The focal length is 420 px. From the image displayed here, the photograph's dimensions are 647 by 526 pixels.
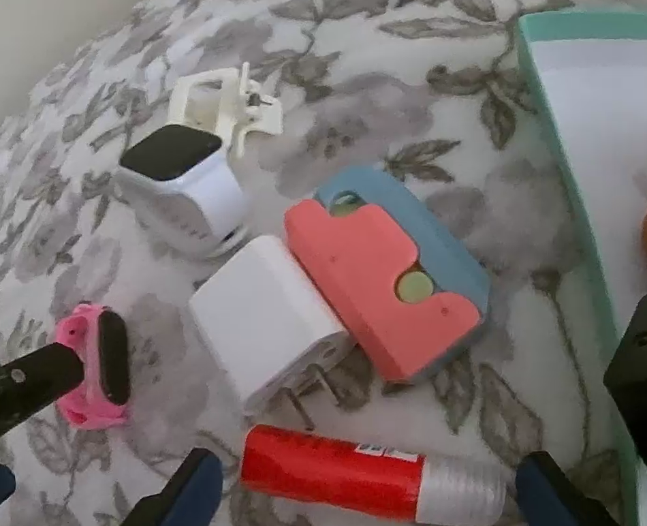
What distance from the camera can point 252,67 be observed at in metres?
0.215

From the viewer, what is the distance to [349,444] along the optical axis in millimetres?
110

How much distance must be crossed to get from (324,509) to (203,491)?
0.049m

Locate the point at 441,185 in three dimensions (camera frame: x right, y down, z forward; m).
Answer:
(0.042, -0.029, 0.147)

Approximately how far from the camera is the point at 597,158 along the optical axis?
0.124 metres

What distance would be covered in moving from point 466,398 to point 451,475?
0.026 meters

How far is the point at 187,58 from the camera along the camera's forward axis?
0.252 m

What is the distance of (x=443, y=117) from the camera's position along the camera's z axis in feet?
0.515

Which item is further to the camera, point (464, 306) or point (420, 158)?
point (420, 158)

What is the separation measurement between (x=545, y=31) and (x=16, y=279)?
0.348 meters

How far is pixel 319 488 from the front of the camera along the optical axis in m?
0.104

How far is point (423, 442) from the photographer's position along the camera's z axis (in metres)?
0.117

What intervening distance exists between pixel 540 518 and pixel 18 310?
31.6 cm

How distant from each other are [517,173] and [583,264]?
0.040 meters

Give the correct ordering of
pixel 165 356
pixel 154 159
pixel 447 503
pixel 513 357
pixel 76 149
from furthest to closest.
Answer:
pixel 76 149, pixel 165 356, pixel 154 159, pixel 513 357, pixel 447 503

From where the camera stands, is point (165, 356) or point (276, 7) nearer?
point (165, 356)

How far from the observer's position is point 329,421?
131 millimetres

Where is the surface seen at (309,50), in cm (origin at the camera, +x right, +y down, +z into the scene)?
(-1.0, -11.3, 20.2)

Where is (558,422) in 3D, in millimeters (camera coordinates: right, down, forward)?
(70, 45, 103)

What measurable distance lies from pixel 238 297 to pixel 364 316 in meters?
0.040

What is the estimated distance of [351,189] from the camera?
13.9 centimetres

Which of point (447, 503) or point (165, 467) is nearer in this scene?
point (447, 503)

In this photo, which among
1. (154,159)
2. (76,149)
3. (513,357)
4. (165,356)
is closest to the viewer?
(513,357)
